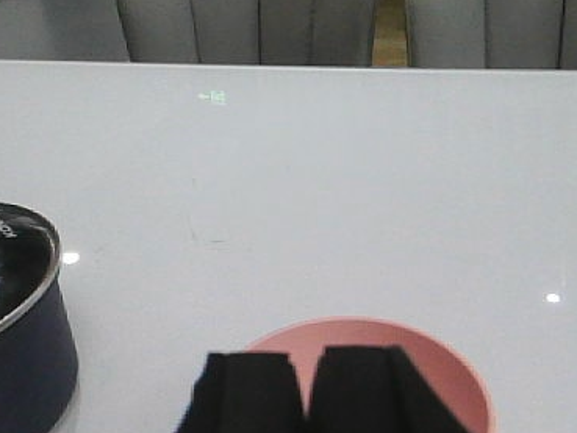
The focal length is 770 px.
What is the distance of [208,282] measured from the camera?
557mm

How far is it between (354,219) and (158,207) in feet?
0.560

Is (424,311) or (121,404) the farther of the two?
(424,311)

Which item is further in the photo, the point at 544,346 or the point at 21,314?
the point at 544,346

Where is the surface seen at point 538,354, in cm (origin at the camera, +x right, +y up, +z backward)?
(14.9, -8.2, -46.4)

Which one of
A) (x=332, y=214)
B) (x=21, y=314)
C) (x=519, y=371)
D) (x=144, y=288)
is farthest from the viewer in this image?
(x=332, y=214)

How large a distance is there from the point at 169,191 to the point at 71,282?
14.5 centimetres

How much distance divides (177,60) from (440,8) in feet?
1.635

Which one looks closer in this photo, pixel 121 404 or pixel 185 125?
pixel 121 404

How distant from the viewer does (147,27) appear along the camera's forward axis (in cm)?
137.6

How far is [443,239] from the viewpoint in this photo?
0.581 m

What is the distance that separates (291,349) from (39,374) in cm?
13.5

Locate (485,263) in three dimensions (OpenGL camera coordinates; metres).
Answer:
(0.140, -0.033, -0.550)

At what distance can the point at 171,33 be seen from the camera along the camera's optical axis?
1400 mm

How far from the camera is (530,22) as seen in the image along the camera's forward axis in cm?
123.3

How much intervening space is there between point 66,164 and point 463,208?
38.5 centimetres

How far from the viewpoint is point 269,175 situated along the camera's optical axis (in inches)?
27.42

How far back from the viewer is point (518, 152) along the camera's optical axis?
0.695 m

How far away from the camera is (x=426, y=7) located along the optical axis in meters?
1.187

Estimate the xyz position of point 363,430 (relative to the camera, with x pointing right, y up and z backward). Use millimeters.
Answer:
(9, -25, -90)

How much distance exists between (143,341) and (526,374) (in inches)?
9.38

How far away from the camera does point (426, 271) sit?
21.52 inches

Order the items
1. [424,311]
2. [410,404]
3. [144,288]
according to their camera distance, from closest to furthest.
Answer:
[410,404] < [424,311] < [144,288]
